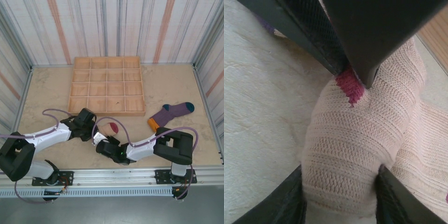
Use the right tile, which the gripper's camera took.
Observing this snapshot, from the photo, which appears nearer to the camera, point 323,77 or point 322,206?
point 322,206

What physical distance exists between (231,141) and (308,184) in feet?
0.16

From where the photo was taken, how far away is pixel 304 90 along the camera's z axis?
117 mm

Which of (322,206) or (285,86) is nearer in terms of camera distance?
(322,206)

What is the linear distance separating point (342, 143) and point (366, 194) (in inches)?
0.88

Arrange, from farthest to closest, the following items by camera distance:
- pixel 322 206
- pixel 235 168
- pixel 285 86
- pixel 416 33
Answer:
pixel 416 33
pixel 285 86
pixel 235 168
pixel 322 206

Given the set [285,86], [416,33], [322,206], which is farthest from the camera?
[416,33]

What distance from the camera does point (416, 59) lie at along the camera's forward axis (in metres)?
0.09

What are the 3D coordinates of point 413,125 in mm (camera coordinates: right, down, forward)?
(48, 9, 113)

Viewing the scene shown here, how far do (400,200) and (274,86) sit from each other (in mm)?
89

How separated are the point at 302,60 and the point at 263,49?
0.03m

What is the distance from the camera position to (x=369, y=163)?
7.2cm

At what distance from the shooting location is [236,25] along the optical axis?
11.5 centimetres

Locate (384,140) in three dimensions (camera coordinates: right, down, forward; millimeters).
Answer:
(21, 12, 78)

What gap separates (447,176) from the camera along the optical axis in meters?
0.12

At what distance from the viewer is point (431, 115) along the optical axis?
0.435 feet

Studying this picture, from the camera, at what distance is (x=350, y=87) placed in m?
0.08

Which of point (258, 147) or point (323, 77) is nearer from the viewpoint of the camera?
point (258, 147)

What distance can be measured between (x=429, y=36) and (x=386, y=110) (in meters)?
0.13

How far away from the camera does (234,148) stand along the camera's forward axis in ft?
0.31

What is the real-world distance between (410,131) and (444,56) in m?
0.10

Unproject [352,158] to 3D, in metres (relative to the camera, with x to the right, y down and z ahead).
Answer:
(0.007, 0.018, 0.070)

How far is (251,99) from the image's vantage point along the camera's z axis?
10.4cm
